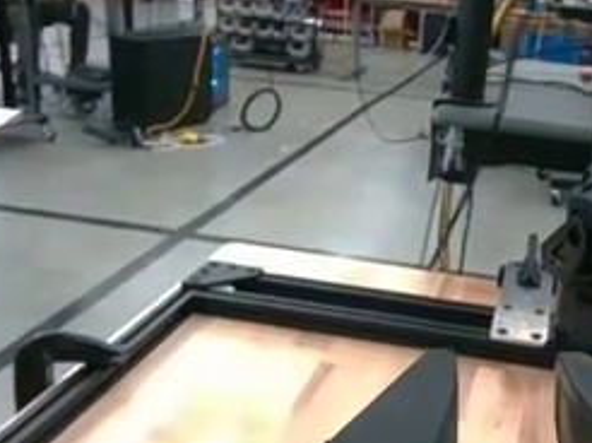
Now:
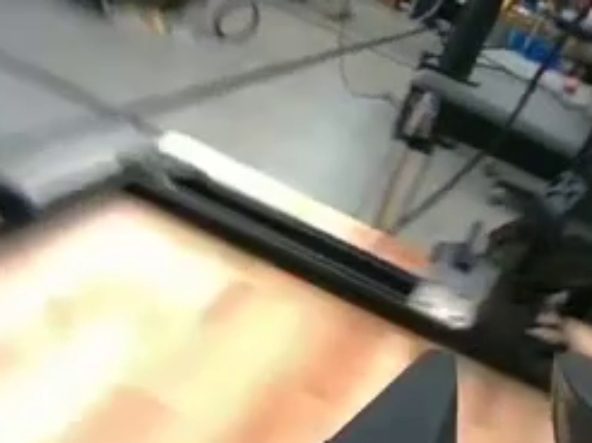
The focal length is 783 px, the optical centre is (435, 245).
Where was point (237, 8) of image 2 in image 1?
[257, 98]
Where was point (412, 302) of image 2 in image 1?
[493, 332]
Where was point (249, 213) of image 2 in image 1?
[313, 294]
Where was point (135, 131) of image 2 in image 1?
[195, 243]
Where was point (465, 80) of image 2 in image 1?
[479, 103]
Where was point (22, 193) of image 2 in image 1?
[101, 341]
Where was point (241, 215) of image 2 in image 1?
[306, 298]
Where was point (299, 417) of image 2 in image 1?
out of view
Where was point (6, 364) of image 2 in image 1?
out of view
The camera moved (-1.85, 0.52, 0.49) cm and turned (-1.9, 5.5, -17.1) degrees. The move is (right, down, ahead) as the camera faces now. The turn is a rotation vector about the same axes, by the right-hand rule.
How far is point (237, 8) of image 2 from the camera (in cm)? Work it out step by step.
Same point in image 1: (257, 98)
Lens distortion: small
Corrected for the turn = (257, 98) rotated by (1.9, -5.5, 17.1) degrees = (233, 9)
Parallax in x = 233 - 237 = -4 px, too small to triangulate
Estimated depth ≈ 493.8 cm
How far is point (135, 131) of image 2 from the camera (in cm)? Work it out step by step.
Same point in image 1: (195, 243)
Lens distortion: small
Corrected for the turn = (195, 243) rotated by (1.9, -5.5, 17.1) degrees = (126, 132)
Parallax in x = 126 - 135 = -9 px, too small to triangulate
Estimated depth ≈ 293.6 cm
